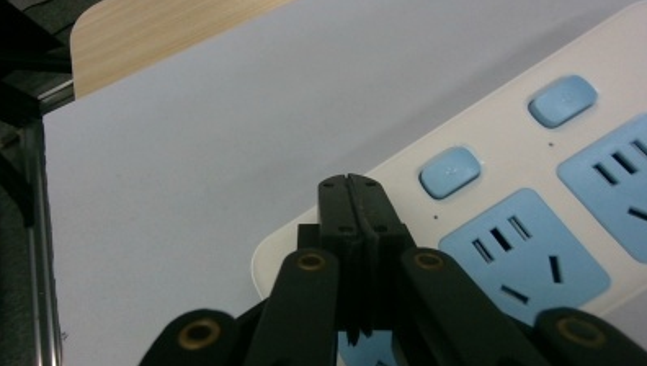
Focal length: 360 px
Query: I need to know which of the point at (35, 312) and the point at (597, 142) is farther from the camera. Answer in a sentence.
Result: Of the point at (35, 312) and the point at (597, 142), the one sitting further away is the point at (35, 312).
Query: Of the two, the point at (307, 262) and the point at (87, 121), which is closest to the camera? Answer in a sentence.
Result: Looking at the point at (307, 262) and the point at (87, 121), what sits nearer the lens is the point at (307, 262).
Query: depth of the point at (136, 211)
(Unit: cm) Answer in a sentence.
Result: The distance between the lens and the point at (136, 211) is 17.2 cm.
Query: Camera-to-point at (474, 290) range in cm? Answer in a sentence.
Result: From the viewpoint of this photo, the point at (474, 290) is 6.2 cm away.
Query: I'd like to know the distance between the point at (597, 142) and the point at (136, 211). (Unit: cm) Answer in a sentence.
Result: Between the point at (597, 142) and the point at (136, 211), the distance is 18.7 cm.
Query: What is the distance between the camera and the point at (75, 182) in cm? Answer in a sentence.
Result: The range from the camera to the point at (75, 182) is 18.4 cm.
